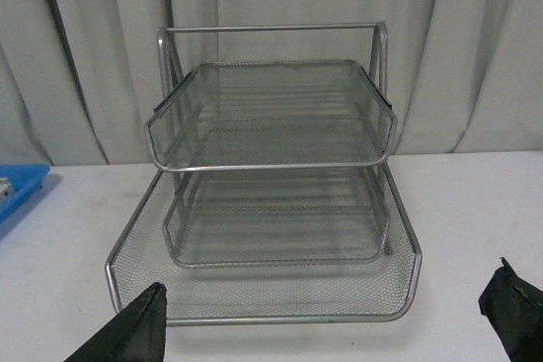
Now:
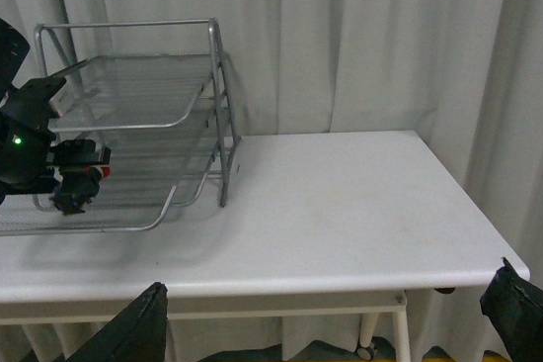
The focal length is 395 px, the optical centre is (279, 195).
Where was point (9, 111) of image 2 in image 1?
moved
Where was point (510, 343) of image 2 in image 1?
on the gripper
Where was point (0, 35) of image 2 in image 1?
moved
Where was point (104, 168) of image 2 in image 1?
moved
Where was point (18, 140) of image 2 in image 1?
moved
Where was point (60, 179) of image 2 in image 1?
moved
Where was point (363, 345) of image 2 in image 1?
hidden
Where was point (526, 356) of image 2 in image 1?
on the gripper
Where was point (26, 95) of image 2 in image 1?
moved
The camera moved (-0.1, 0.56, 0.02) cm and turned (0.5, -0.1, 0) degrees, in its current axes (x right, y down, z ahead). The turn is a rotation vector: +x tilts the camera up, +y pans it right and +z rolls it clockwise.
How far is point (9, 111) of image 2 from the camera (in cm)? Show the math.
In image 1: it moved, so can't triangulate
Depth by eye ~ 35.0 cm
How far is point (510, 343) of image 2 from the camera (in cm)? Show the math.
In image 1: it moves with the camera, so can't triangulate
Depth by eye ~ 9.2 cm
